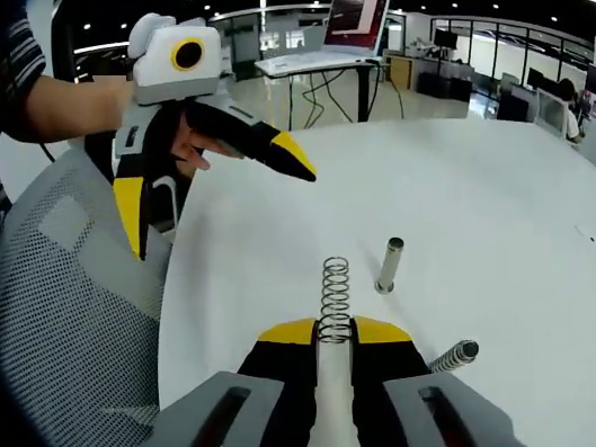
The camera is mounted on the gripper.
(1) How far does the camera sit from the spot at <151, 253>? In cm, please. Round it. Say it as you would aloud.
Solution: twenty-four centimetres
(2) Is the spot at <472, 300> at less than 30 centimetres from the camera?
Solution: yes
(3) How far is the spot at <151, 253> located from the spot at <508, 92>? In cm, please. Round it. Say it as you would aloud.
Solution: five hundred eight centimetres
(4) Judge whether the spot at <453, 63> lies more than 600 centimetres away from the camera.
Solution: no
